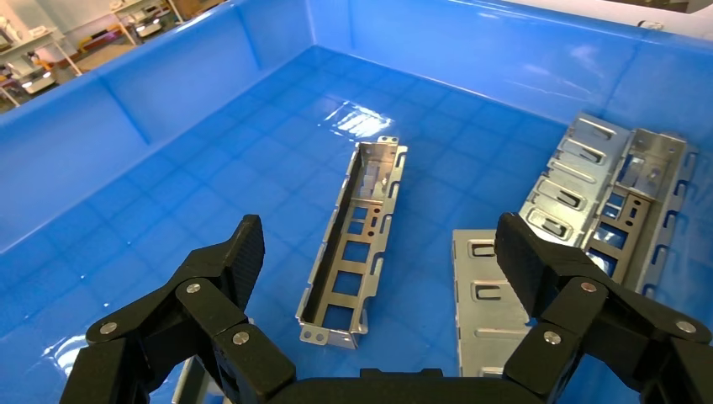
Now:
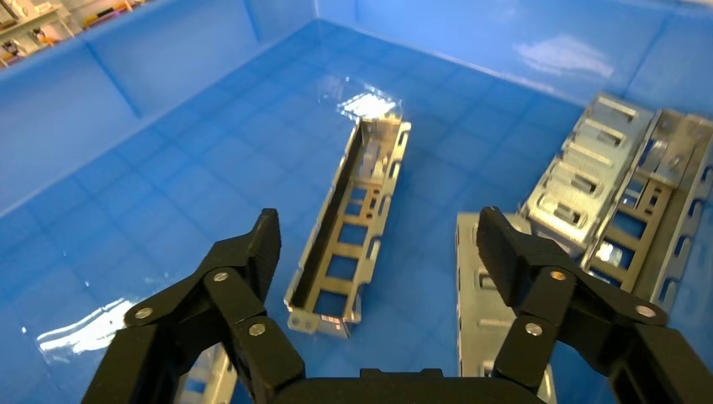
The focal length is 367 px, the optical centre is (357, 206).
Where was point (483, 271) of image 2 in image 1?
[480, 283]
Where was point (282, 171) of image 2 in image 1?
[287, 192]
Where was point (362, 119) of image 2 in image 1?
[361, 142]
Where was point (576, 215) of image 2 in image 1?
[563, 228]
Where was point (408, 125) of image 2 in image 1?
[404, 148]
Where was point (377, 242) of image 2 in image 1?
[380, 259]
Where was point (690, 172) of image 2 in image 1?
[665, 185]
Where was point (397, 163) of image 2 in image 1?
[396, 183]
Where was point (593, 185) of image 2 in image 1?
[577, 200]
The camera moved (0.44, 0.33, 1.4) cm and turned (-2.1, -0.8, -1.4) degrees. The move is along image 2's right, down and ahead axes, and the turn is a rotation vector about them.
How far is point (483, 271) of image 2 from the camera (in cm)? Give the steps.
Match in image 1: (480, 283)
Lens distortion: small
Without the rotation = (480, 283) rotated by (2.1, 0.8, 1.4) degrees = (483, 272)
Parallax in y = 272 - 271 = 1 px, too small to triangulate
Estimated depth: about 16.9 cm
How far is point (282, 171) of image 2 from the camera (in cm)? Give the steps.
Match in image 1: (287, 192)
Lens distortion: small
Without the rotation = (287, 192) rotated by (2.1, 0.8, 1.4) degrees = (293, 177)
Parallax in x = 293 - 282 = 11 px
Pixels from centre = 293 - 357 = -64 px
Depth = (focal length * move right - pixels from centre * move ahead) / parallax = (367 * 0.44 - (-64) * 1.4) / 11 = (161.48 - (-89.6)) / 11 = 251.08 / 11 = 22.8 cm
